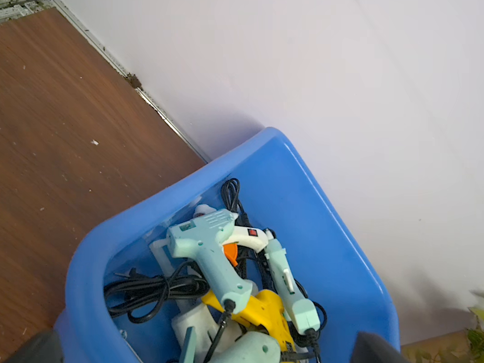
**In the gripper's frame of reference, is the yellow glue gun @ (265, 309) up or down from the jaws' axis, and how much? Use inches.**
7.6 in down

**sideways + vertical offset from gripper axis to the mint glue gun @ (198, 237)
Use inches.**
0.1 in left and 5.1 in down

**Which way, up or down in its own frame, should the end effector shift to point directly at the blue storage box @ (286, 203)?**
down

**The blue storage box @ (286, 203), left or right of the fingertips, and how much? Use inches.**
5.3 in right

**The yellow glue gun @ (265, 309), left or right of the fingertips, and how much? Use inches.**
2.8 in right

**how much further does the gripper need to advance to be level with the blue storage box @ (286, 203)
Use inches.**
13.2 in

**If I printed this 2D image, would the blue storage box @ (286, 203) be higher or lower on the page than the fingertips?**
higher

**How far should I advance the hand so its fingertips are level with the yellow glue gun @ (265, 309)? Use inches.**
6.6 in

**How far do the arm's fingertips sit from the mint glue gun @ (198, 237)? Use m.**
0.241 m

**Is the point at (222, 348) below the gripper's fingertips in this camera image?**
yes

